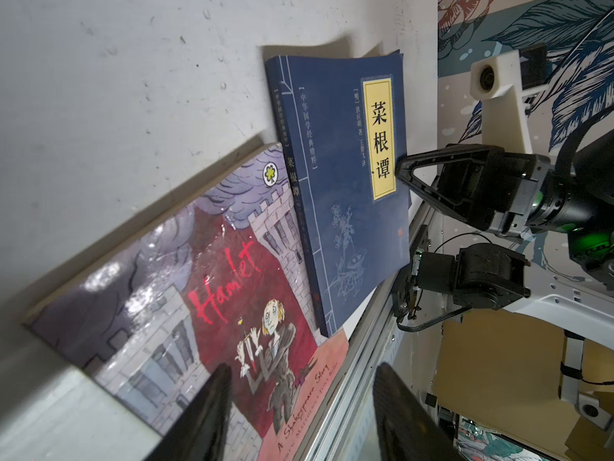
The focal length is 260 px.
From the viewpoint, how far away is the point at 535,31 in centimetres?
47.4

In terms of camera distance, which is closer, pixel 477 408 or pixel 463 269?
pixel 463 269

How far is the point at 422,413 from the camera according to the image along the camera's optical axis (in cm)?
7.1

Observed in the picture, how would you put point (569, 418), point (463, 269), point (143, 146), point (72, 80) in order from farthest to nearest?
point (569, 418)
point (463, 269)
point (143, 146)
point (72, 80)

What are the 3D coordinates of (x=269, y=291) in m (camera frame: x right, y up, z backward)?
(-0.024, -0.036, -0.167)

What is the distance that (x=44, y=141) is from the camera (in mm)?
82

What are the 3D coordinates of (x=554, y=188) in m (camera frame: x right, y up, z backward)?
(0.230, 0.037, -0.249)

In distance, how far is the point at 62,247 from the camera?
90 mm

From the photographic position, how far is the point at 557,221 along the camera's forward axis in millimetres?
258

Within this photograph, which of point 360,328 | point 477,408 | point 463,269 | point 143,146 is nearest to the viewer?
point 143,146

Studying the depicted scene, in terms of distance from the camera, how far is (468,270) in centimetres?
39.7

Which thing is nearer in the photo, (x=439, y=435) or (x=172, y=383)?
(x=439, y=435)

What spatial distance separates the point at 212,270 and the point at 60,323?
58 millimetres

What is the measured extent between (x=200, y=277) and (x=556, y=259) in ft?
2.602

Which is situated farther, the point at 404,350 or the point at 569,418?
the point at 569,418

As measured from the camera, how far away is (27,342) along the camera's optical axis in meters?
0.085

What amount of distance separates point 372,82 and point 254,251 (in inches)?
6.42

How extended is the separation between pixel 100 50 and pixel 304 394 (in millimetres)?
229

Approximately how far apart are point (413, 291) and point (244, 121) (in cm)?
42.3

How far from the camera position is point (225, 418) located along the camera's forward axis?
8.8 centimetres

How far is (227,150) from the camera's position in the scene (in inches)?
5.51

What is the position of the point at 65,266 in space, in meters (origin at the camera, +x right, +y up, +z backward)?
(-0.085, -0.012, -0.091)

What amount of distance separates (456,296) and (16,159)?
473mm
